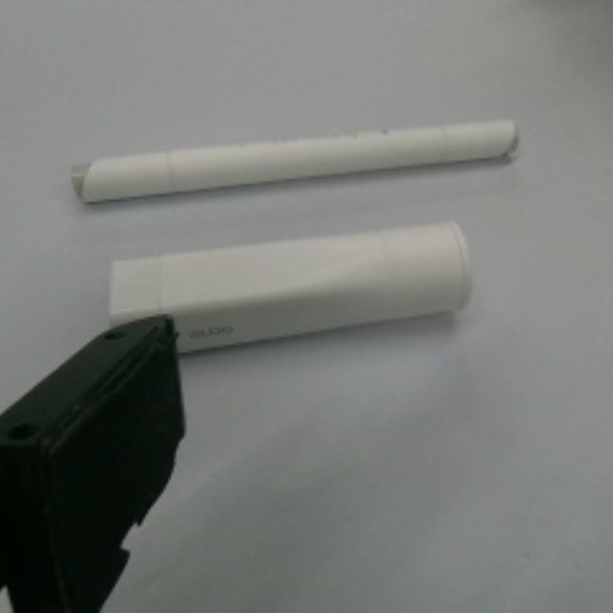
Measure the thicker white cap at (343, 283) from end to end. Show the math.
Actual span ≈ 8.6 cm
Edges: (112, 311), (469, 268)
Span in the image = √((469 − 112)² + (311 − 268)²) = 360 px
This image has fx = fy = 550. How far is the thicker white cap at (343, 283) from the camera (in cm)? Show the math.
Depth = focal length × actual span ÷ span in the image = 550 × 8.6 ÷ 360 = 13.1 cm
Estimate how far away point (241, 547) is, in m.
0.12
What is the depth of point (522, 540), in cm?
12.1
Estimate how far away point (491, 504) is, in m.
0.12
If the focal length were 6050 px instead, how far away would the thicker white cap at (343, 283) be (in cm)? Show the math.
Depth = focal length × actual span ÷ span in the image = 6050 × 8.6 ÷ 360 = 144.5 cm
